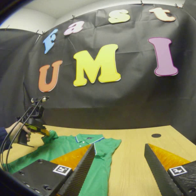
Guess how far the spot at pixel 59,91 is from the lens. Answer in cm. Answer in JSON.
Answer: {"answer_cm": 78.7}
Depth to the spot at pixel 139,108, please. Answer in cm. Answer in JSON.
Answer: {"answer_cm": 58.2}
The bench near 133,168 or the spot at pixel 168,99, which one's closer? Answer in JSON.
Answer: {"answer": "bench near 133,168"}
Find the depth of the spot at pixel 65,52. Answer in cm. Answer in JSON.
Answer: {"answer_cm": 81.5}
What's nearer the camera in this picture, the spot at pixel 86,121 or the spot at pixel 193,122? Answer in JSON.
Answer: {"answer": "spot at pixel 193,122"}
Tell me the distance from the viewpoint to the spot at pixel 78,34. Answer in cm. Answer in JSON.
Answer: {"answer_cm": 78.5}
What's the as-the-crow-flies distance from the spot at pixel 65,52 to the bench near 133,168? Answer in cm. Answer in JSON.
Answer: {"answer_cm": 101.4}
